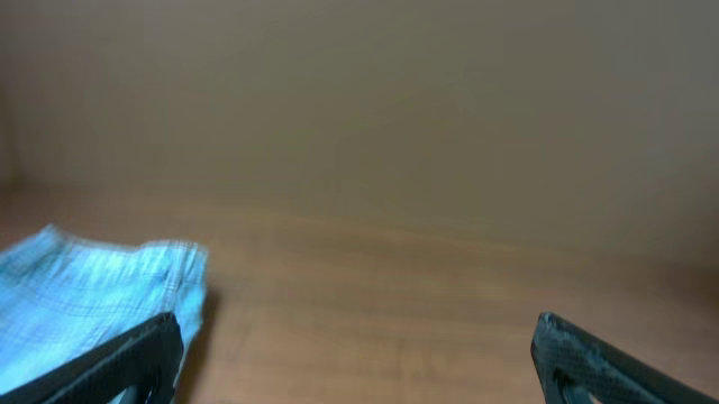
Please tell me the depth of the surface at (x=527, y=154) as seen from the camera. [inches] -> about 23.8 inches
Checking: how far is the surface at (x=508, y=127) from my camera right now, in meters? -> about 0.585 meters
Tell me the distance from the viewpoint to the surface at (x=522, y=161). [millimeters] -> about 611 millimeters
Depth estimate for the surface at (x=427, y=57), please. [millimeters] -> about 539 millimeters
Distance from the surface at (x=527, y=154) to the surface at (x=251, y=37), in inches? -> about 18.6 inches
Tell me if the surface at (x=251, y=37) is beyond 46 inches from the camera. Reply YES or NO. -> NO
